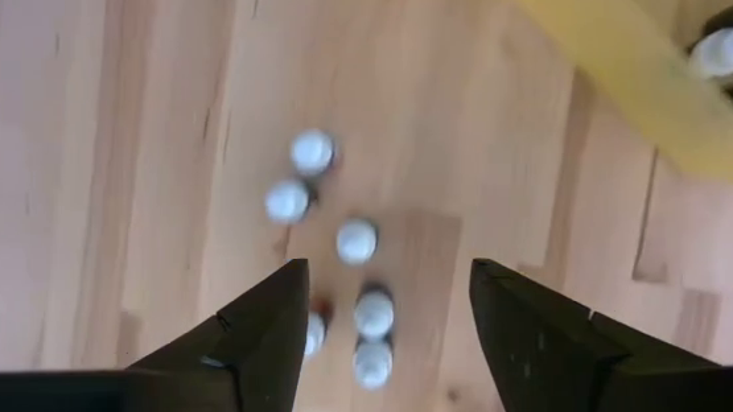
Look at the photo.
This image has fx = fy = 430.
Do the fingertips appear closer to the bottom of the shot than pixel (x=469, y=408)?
no
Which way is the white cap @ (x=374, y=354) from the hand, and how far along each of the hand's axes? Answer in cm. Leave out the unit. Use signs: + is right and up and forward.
(-0.4, -7.0, 6.0)
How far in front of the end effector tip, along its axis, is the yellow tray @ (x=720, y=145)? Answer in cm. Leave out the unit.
11.1
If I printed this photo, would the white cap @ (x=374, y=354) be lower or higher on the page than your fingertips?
lower
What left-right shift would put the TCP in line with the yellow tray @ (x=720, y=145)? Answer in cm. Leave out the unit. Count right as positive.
16.7
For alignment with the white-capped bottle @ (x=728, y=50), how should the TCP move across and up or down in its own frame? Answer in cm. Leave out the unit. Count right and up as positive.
(13.6, 5.6)
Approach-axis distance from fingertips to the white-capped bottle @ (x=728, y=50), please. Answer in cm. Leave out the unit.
8.5
